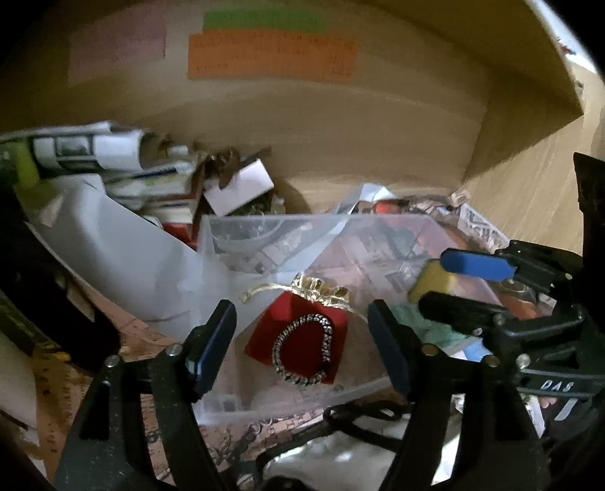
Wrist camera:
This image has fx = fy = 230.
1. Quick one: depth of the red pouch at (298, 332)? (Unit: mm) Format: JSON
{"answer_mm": 185}
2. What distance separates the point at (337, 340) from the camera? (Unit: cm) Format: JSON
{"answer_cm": 18.4}
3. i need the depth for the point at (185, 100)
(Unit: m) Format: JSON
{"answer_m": 0.210}
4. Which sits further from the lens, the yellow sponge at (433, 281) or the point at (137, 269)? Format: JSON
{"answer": "yellow sponge at (433, 281)"}
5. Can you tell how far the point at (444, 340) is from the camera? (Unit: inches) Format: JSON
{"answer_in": 6.9}
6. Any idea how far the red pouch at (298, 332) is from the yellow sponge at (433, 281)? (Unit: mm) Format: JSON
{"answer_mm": 139}
